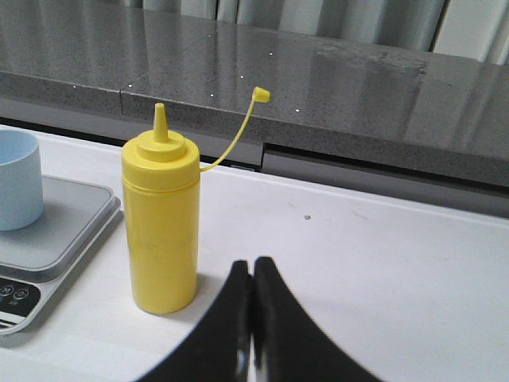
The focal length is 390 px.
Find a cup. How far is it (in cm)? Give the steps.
Location: (21, 206)
Edges: (21, 131), (21, 227)
Apparent size = 227 - 131 = 96 px
True size ≈ 9.8 cm
Depth = focal length * true size / apparent size = 390 * 9.8 / 96 = 39.8 cm
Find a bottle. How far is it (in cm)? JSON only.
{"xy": [161, 170], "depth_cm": 29.8}
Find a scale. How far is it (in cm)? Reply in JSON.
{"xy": [40, 254], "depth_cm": 38.2}
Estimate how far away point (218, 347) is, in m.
0.072
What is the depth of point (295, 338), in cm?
7.5
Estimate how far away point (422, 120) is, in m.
0.611
